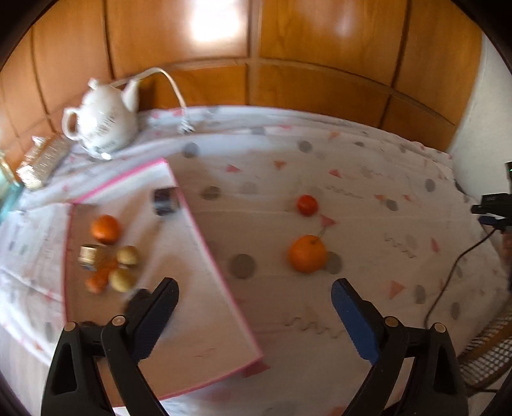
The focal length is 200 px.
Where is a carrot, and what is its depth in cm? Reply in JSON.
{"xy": [99, 278], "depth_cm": 16.3}
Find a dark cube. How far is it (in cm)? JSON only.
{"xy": [165, 201], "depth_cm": 21.9}
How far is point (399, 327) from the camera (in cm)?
5.8
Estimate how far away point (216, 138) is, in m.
0.336
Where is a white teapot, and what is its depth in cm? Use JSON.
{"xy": [102, 128], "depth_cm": 29.3}
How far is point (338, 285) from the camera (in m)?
0.099
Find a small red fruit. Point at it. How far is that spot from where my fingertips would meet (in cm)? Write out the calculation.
Where the fingertips would meet: at (254, 274), depth ≈ 13.1 cm
Small red fruit: at (307, 204), depth ≈ 25.1 cm
Ahead = object depth - fingertip depth = 25.1 - 13.1 = 12.0 cm
Right of the fingertips ≈ 7.0 cm
Down from the fingertips ≈ -5.9 cm
Distance = √(ahead² + right² + down²) = √(12.0² + 7.0² + (-5.9)²) = 15.1 cm
